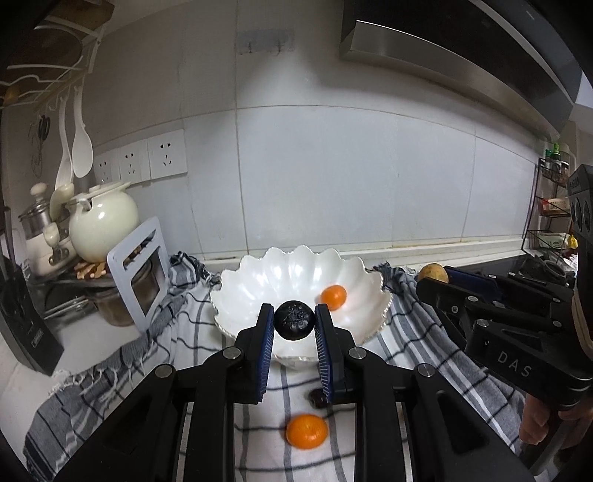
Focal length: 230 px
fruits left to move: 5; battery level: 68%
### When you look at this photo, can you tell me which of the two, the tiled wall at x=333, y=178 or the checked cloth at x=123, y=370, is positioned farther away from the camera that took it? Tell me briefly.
That's the tiled wall.

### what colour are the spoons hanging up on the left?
white

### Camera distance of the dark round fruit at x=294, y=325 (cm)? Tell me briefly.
Somewhere near 11.4 cm.

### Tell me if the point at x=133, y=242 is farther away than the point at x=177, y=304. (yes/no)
no

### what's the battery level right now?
the battery level is 68%.

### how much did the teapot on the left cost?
i can't tell what the teapot cost from a photo.

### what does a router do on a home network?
passes data between devices and the internet

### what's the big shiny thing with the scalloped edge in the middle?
it's a bowl with a wavy, petal-like rim.

